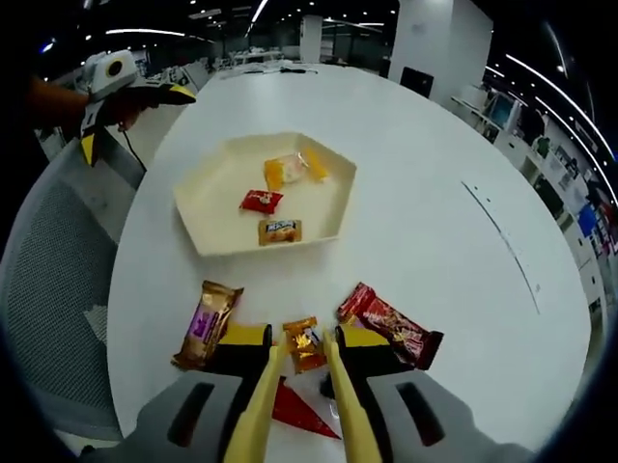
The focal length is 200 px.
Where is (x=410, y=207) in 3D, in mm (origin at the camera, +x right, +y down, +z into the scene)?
(139, -39, 243)

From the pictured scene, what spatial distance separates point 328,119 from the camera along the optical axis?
399 millimetres

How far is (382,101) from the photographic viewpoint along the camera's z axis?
1.842 ft

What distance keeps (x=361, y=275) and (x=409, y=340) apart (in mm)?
76

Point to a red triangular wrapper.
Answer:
[294,410]

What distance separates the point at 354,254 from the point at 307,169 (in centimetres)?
12.0

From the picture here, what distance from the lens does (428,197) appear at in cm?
26.0

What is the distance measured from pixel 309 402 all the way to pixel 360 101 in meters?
0.702

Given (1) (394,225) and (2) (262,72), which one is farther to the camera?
(2) (262,72)

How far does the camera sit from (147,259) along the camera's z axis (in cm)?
18.0

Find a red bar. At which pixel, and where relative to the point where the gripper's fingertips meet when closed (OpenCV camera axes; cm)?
(389, 323), offset (5.7, 1.5, 1.8)

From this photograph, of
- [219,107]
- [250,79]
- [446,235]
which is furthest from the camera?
[250,79]

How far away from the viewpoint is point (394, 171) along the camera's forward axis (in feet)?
0.952

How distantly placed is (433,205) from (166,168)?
1.419 feet

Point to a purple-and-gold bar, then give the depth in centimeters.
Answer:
(206, 312), 13.9 centimeters

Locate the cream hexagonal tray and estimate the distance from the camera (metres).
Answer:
(197, 193), 0.229 metres

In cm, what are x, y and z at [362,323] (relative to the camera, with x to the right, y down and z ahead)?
(4.6, 6.9, 14.9)

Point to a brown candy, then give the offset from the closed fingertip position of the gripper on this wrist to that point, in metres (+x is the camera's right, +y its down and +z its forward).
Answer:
(279, 231), offset (-0.036, -0.060, 0.065)

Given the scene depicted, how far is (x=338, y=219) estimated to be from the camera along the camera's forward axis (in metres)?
0.188

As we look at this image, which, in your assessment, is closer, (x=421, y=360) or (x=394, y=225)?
(x=421, y=360)

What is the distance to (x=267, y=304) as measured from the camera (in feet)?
0.539

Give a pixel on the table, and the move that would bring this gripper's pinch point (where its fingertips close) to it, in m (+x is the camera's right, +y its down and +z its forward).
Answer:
(425, 174), offset (0.195, -0.164, 0.170)

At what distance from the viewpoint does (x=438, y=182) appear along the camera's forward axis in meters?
0.287
